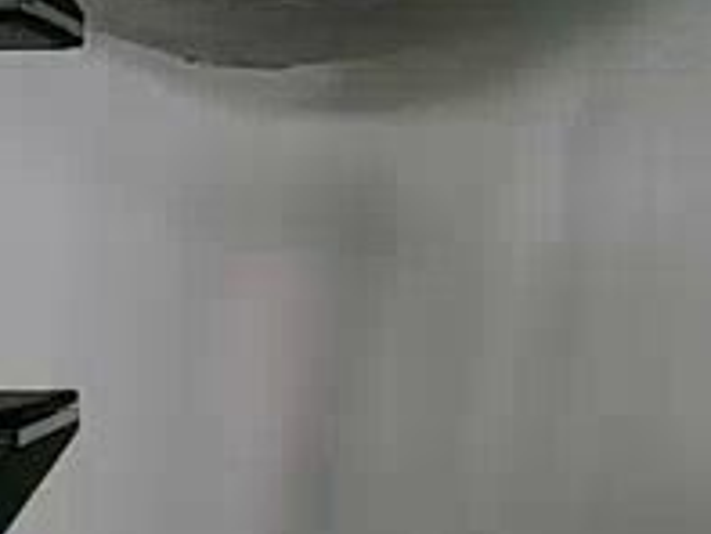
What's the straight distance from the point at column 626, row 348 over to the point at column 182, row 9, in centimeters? 16.3 cm
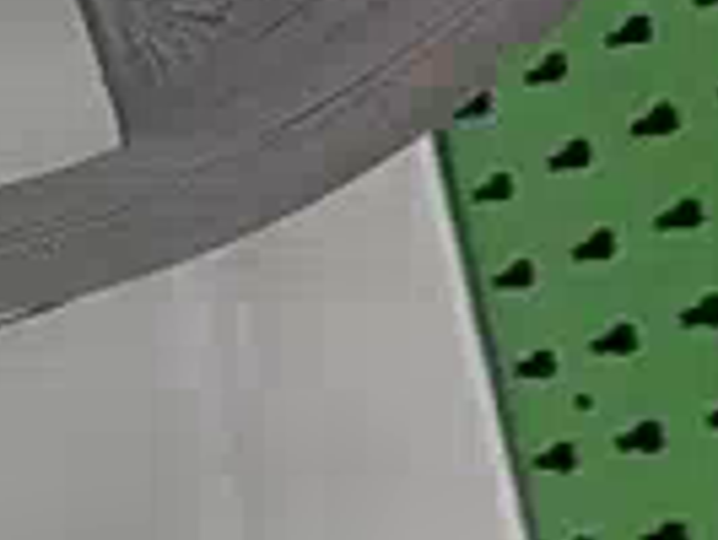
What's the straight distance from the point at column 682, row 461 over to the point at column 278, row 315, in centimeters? 21.0 cm
